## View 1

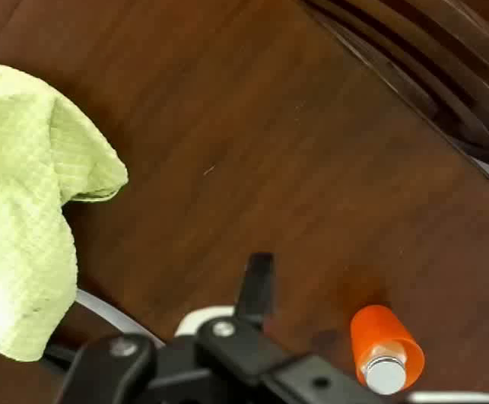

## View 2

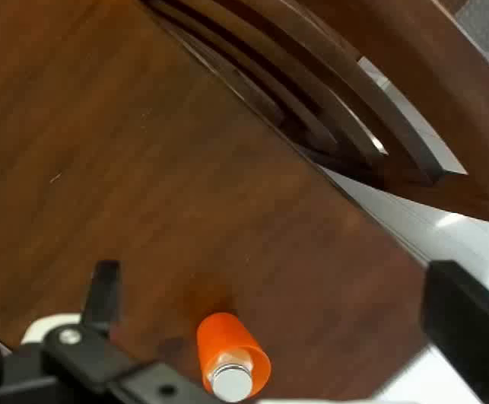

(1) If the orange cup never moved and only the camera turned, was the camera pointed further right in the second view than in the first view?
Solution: Yes.
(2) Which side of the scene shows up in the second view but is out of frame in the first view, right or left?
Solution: Right.
